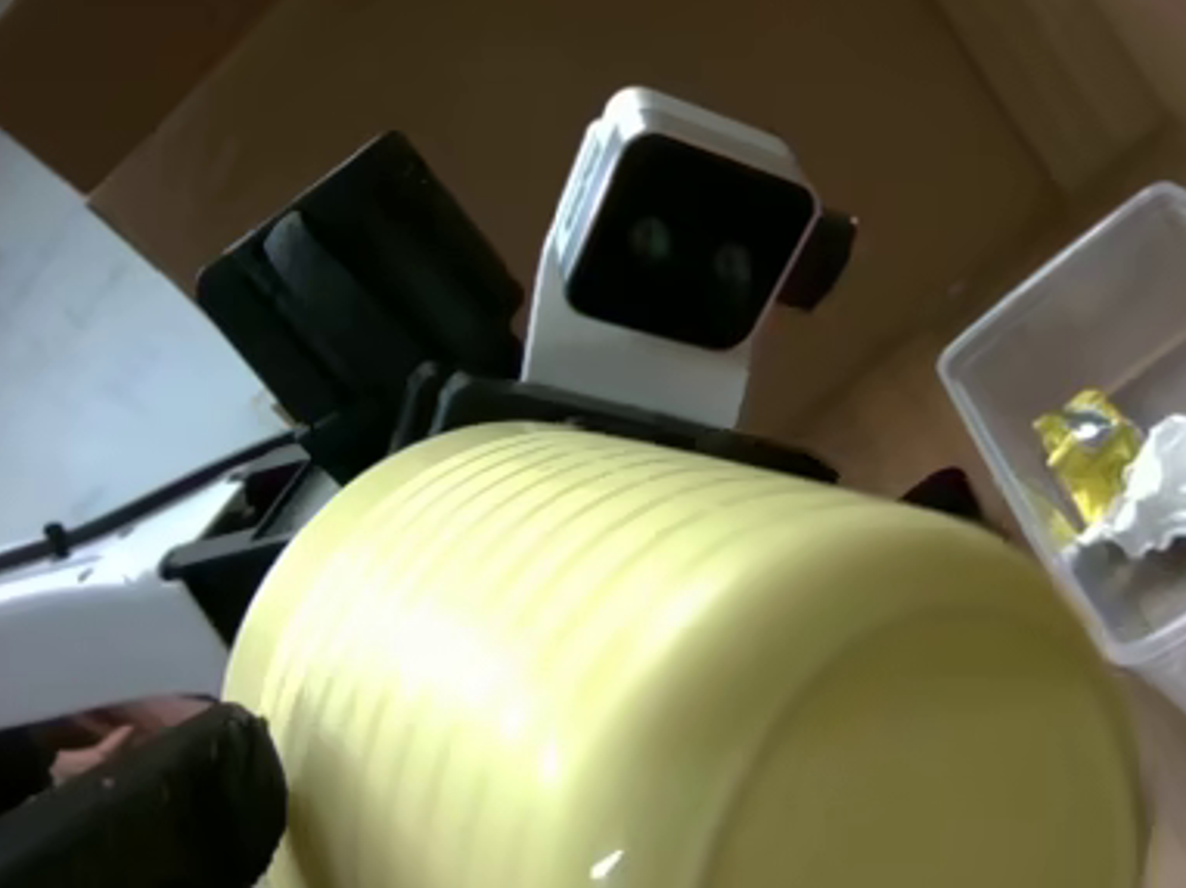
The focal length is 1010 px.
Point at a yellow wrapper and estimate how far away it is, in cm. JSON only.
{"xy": [1088, 436], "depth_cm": 56.6}
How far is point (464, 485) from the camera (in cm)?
11.5
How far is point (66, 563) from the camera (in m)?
0.32
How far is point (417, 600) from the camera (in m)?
0.10
